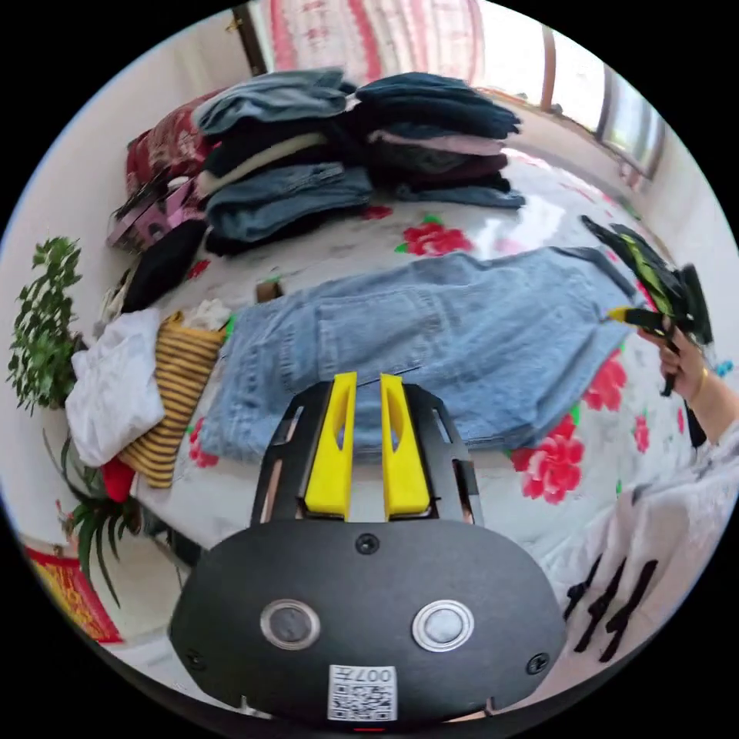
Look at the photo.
**Question:** Estimate depth: the spot at 316,272.
**Answer:** Estimated at 42.1 cm.

**Question:** Check: the spot at 280,239 nearer than 100 cm to camera? True or false?
**Answer:** True.

**Question:** How far off is the spot at 349,249 from whoever took this picture?
**Answer:** Maybe 44.2 cm.

**Question:** dist the spot at 466,229 to the spot at 349,249?
**Answer:** Close to 30.2 cm.

**Question:** What's the depth of the spot at 466,229 in this frame?
**Answer:** Roughly 44.3 cm from the viewpoint.

**Question:** Can you tell how far the spot at 419,225 is from the camera?
**Answer:** Approximately 45.8 cm.

**Question:** Taking 100 cm as the threshold, is the spot at 298,279 beyond it from the camera? True or false?
**Answer:** False.

